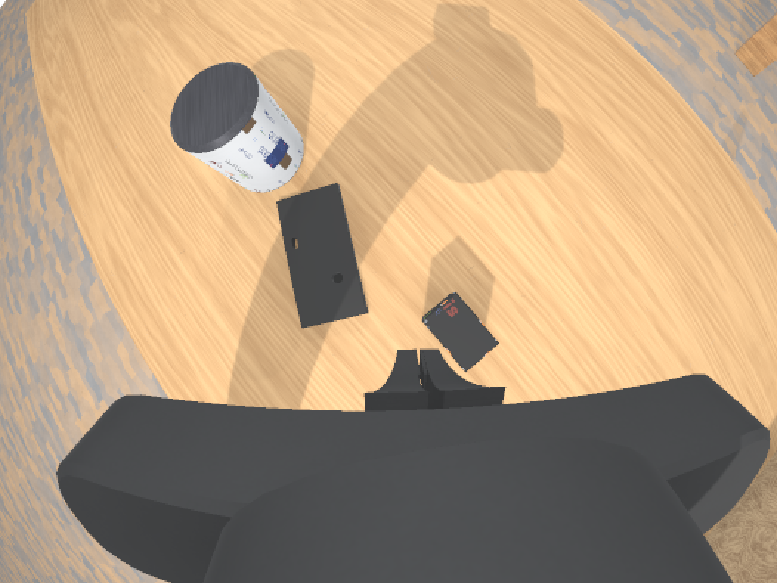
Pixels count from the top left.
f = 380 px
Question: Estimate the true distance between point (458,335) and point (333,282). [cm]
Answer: 11.9 cm

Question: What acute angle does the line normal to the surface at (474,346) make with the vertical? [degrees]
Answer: 0 deg

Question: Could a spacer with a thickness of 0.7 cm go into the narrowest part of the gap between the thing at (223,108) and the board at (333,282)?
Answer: yes

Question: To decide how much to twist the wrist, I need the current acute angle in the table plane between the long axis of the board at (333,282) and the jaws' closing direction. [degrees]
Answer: 77 deg

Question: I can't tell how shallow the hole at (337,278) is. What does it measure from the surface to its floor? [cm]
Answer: 0.6 cm

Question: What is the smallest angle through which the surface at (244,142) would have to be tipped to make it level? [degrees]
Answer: 90 deg

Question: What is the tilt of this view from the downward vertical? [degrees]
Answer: 6 deg

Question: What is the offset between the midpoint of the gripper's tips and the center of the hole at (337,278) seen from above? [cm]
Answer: 7.9 cm

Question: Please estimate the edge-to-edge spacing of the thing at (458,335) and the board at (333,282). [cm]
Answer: 4.4 cm

